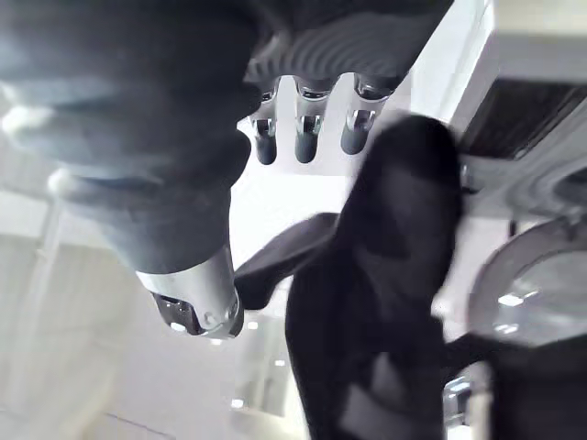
Q: The surface at <371, 178> — depth, in centimeters? Roughly is fine.
A: 18
Q: The surface at <426, 32> — depth, in centimeters? Roughly is fine.
A: 7
Q: The surface at <116, 82> — depth, in centimeters? Roughly is fine.
A: 4
Q: The surface at <327, 390> — depth, in centimeters? Roughly is fine.
A: 16
Q: The surface at <444, 346> — depth, in centimeters? Roughly is fine.
A: 16
